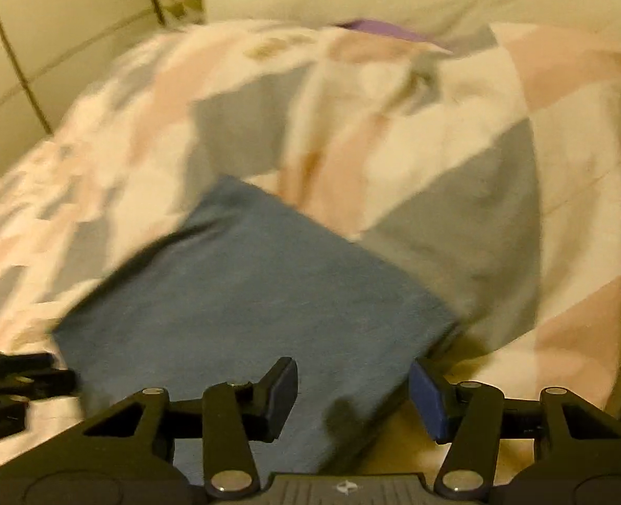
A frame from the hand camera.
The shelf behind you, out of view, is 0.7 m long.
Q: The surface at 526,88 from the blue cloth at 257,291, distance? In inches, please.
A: Approximately 9.7 in.
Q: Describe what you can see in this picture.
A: A plain blue cloth lies on patterned bedding in cream, grey and peach, with a dark gripper in the foreground.
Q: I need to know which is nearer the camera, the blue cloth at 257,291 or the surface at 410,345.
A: The surface at 410,345.
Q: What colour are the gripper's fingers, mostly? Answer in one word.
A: Black
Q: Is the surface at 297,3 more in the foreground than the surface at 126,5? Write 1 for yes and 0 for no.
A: 1
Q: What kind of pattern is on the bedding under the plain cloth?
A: Multicoloured geometric shapes
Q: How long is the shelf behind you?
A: The shelf behind me is 0.7 m long.
